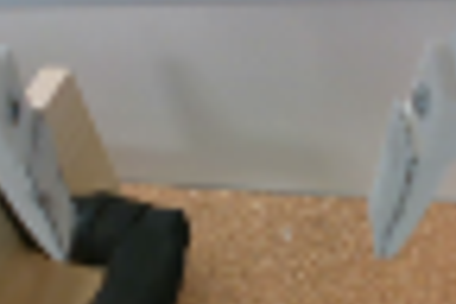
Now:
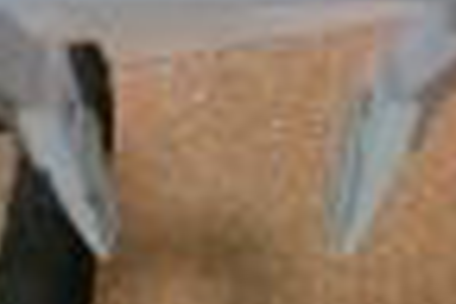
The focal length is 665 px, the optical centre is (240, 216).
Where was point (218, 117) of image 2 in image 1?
[298, 259]
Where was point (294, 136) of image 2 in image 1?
[364, 295]
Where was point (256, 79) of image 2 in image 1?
[342, 229]
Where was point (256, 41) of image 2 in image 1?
[351, 193]
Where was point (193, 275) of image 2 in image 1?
out of view
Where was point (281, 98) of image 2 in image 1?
[361, 254]
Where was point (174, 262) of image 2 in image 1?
out of view
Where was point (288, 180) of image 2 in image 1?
out of view
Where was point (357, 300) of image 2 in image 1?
out of view
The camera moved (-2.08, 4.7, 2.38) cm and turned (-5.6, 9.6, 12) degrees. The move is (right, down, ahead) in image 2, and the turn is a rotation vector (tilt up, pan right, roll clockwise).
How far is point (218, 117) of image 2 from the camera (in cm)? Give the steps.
In image 1: (298, 259)
Lens distortion: small
Corrected for the turn = (298, 259) rotated by (5.6, -9.6, -12) degrees = (188, 193)
Parallax in y = 193 - 117 = 76 px
Pixels from centre = 193 - 216 = -23 px
Depth = (focal length * move down - pixels from centre * move ahead) / parallax = (665 * 4.7 - (-23) * 2.38) / 76 = (3125.5 - (-54.74)) / 76 = 3180.24 / 76 = 41.8 cm
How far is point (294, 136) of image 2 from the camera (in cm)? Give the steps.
In image 1: (364, 295)
Lens distortion: small
Corrected for the turn = (364, 295) rotated by (5.6, -9.6, -12) degrees = (258, 214)
Parallax in y = 214 - 136 = 78 px
Pixels from centre = 214 - 216 = -2 px
Depth = (focal length * move down - pixels from centre * move ahead) / parallax = (665 * 4.7 - (-2) * 2.38) / 78 = (3125.5 - (-4.76)) / 78 = 3130.26 / 78 = 40.1 cm
